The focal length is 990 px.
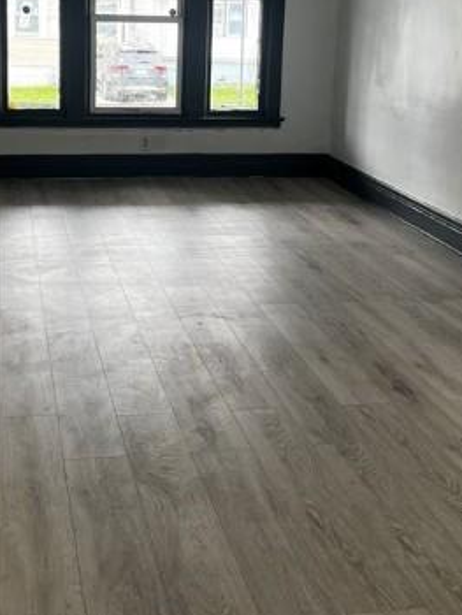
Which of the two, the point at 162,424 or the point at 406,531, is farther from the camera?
the point at 162,424

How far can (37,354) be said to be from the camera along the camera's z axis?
4079mm

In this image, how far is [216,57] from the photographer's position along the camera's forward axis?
26.6 ft

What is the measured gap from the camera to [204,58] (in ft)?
26.3

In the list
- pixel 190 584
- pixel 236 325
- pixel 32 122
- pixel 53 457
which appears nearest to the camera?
pixel 190 584

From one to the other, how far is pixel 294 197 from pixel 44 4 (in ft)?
8.30

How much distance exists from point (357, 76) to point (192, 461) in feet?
16.9

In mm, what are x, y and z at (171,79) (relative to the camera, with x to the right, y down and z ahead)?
(-495, -1891, 8081)

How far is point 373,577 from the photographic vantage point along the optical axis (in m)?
2.69

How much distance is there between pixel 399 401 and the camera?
3803 millimetres

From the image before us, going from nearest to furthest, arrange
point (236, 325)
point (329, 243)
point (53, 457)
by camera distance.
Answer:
point (53, 457)
point (236, 325)
point (329, 243)

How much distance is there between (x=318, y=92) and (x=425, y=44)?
6.56ft

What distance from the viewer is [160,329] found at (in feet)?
14.6

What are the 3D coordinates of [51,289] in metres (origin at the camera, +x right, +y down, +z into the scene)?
(-0.90, -0.09, 4.95)

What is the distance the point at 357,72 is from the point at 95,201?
7.68ft

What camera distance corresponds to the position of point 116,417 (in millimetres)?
3535

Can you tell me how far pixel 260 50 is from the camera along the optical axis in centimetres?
815

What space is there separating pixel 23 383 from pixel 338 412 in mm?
1176

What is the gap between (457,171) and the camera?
19.8ft

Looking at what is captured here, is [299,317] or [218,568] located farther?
[299,317]

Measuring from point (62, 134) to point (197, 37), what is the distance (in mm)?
1369

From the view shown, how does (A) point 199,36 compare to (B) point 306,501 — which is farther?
(A) point 199,36

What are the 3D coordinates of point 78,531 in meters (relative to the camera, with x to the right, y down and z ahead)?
(-0.42, 0.61, 2.82)
